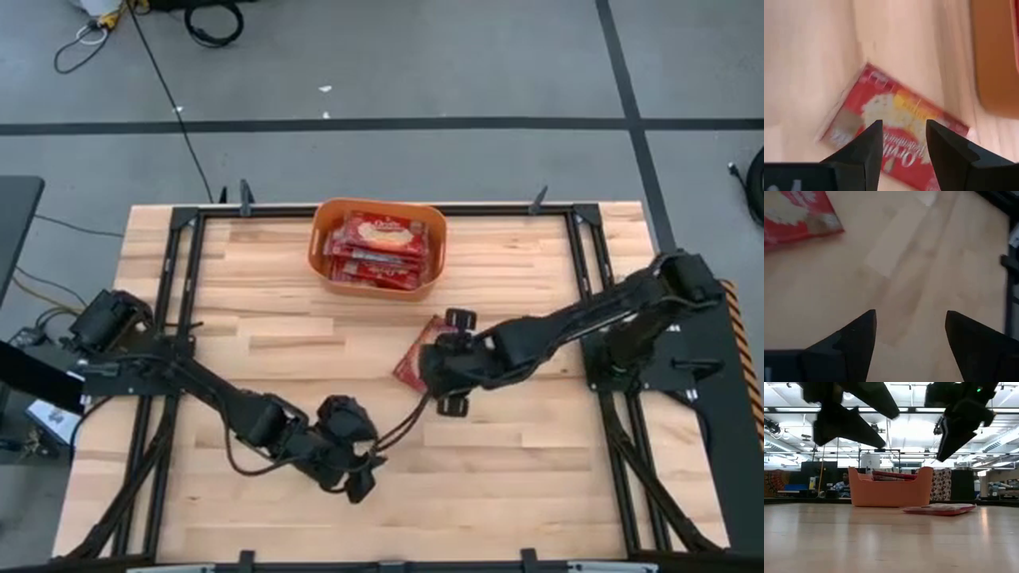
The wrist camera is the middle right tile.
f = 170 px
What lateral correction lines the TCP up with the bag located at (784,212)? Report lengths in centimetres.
14.5 to the left
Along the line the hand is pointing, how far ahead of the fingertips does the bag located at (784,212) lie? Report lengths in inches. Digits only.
4.9
